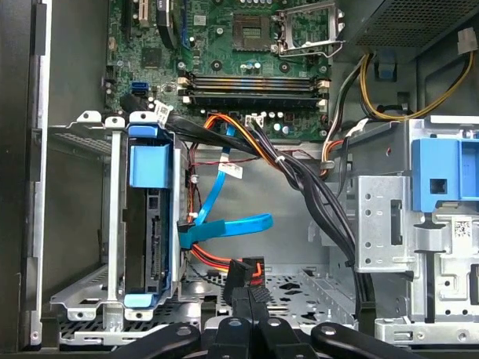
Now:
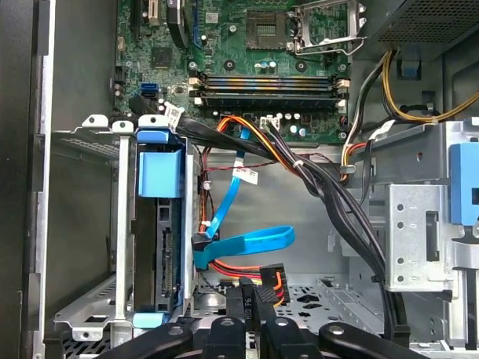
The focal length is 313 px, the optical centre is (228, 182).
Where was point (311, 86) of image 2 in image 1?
[293, 86]
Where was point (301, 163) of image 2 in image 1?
[282, 158]
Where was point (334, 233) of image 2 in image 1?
[313, 224]
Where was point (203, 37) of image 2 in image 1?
[192, 38]
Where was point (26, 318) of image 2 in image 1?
[24, 299]
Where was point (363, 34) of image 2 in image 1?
[341, 38]
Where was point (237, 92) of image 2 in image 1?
[224, 92]
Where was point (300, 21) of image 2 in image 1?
[283, 25]
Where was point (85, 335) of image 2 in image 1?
[80, 314]
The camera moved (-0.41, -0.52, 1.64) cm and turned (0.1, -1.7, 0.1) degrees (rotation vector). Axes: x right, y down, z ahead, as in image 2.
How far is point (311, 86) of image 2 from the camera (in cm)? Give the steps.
Same point in image 1: (293, 86)
Lens distortion: small
Without the rotation = (293, 86) rotated by (-0.1, 1.7, -0.1) degrees = (303, 86)
Parallax in x = 303 - 311 = -8 px, too small to triangulate
Depth: about 31.6 cm
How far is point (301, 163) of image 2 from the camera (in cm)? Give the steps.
Same point in image 1: (282, 158)
Lens distortion: small
Without the rotation = (282, 158) rotated by (-0.1, 1.7, -0.1) degrees = (292, 158)
Parallax in x = 292 - 301 = -9 px, too small to triangulate
Depth: about 26.6 cm
